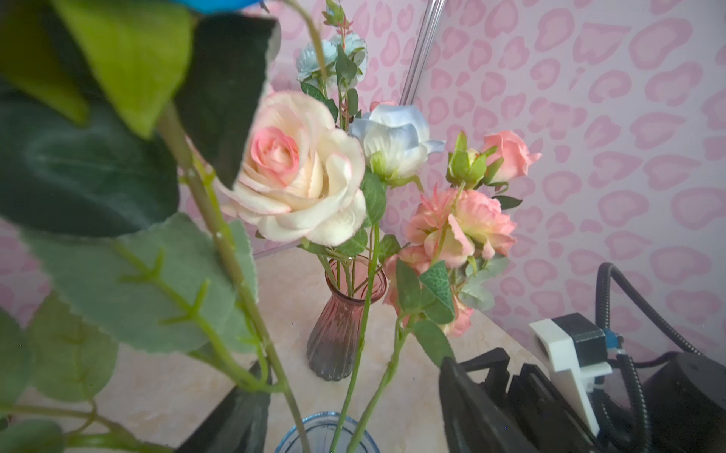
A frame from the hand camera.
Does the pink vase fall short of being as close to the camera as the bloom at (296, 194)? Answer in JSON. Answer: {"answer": "yes"}
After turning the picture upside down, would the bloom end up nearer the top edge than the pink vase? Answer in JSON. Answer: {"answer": "no"}
